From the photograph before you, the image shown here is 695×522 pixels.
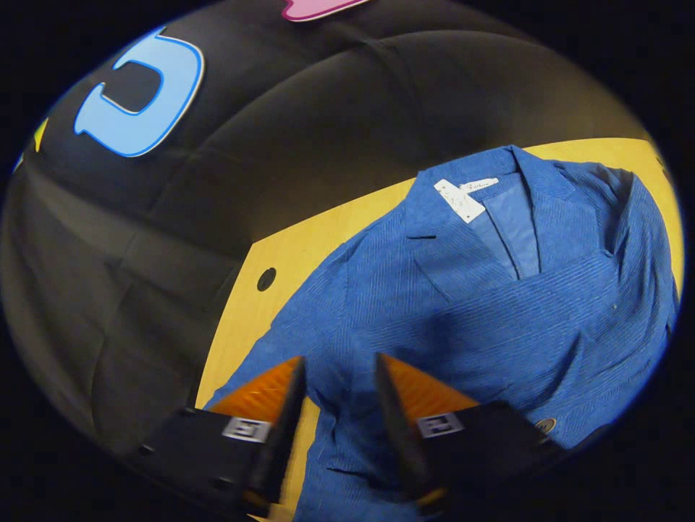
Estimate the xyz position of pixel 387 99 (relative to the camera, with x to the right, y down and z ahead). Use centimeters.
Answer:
(5.1, -22.1, 21.2)

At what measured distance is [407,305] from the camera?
209 mm

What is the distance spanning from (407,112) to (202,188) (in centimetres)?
36.4

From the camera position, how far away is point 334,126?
25.4cm

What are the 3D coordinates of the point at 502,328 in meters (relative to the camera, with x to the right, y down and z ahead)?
(0.122, 0.058, 0.146)

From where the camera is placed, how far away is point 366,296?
0.242m

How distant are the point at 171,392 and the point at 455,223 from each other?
1.197 meters

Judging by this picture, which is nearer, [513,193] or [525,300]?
[525,300]

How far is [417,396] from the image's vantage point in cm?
8.7

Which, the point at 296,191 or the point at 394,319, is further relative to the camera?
the point at 296,191

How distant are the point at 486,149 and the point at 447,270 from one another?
0.230 metres

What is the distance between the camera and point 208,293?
0.604 m

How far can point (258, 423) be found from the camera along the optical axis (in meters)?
0.061

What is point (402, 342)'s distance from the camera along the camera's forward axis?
0.617ft

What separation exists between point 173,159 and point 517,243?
493mm

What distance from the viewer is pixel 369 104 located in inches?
8.68

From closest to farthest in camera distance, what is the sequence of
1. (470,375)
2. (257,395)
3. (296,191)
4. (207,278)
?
(257,395), (470,375), (296,191), (207,278)

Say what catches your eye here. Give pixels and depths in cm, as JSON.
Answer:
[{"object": "blue jacket", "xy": [465, 304], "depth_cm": 17.6}]
